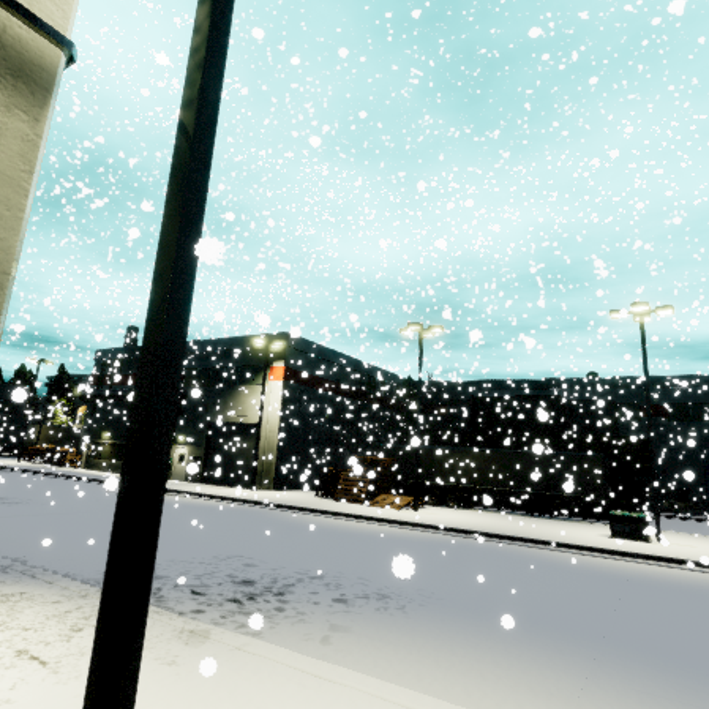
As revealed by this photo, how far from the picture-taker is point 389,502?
27.8 m

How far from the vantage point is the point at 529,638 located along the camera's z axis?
28.6 ft

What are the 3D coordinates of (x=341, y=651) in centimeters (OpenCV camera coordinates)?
(-20, 425, 743)

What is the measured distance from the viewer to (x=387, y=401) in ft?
161

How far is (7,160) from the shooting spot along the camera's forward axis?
2812 mm

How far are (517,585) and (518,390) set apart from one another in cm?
3782

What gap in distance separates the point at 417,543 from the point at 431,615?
8530 mm

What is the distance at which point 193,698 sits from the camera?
5.12 metres

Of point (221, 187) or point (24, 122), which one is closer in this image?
point (24, 122)

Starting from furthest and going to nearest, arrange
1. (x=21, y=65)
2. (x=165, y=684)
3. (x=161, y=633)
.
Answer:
(x=161, y=633) > (x=165, y=684) > (x=21, y=65)

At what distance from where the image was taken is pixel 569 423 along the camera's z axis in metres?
38.3

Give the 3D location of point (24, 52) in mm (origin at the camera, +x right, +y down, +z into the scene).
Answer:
(-1999, -1826, 2912)

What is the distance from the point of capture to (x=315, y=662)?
20.2 ft

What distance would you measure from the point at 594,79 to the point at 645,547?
1688 centimetres

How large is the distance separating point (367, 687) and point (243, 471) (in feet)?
104

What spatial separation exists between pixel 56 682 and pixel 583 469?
3081 cm

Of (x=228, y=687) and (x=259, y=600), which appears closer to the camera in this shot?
(x=228, y=687)

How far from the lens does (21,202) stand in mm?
2875

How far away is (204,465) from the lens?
37.7 m

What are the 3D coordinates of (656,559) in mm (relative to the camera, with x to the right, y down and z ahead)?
(10021, 6811, 17539)

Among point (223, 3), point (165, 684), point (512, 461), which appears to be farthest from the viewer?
point (512, 461)

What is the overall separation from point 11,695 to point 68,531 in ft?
38.9

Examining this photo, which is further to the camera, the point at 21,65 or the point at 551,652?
the point at 551,652
